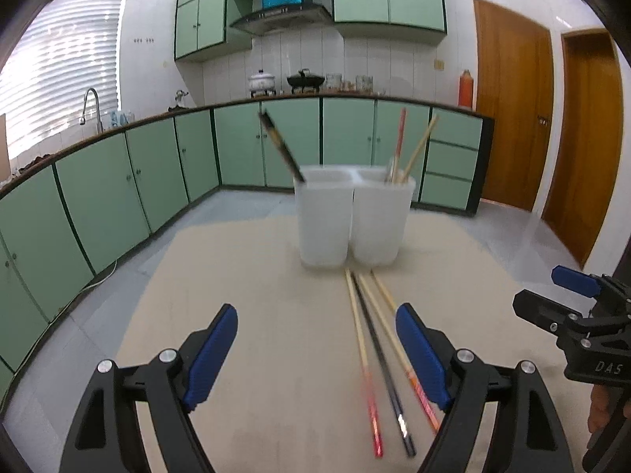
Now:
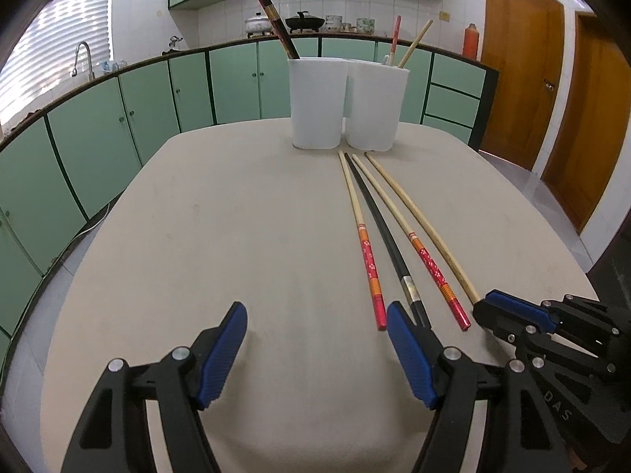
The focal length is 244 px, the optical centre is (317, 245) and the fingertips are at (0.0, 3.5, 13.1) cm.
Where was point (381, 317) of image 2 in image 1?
[378, 449]
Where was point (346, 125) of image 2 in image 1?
[352, 233]
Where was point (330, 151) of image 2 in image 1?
[337, 269]
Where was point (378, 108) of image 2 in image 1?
[382, 226]
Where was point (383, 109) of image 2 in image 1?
[387, 227]
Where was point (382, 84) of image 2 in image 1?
[386, 204]
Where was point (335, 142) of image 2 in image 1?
[342, 256]
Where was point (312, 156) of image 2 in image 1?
[320, 279]
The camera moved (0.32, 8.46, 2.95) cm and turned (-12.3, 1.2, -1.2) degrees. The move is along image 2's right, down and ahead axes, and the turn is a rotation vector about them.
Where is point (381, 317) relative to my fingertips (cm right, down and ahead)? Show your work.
Same point in image 1: (378, 449)
Lens distortion: too large to triangulate
Estimated depth ≈ 13.6 cm
Right of the camera ≈ 3.8 cm
Down from the camera ≈ 4.2 cm
Offset = (right, down, depth) - fingertips = (3.8, 4.2, 13.6) - (0.0, 3.5, 13.1) = (3.8, 0.7, 0.5) cm
Between the fingers? maybe
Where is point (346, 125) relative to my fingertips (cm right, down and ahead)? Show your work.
Same point in image 1: (352, 233)
Lens distortion: too large to triangulate
Estimated depth ≈ 30.2 cm
Right of the camera ≈ 3.9 cm
Down from the camera ≈ -16.4 cm
Offset = (right, down, depth) - fingertips = (3.9, -16.4, 30.2) - (0.0, 3.5, 13.1) = (3.9, -19.9, 17.1) cm
Between the fingers? no
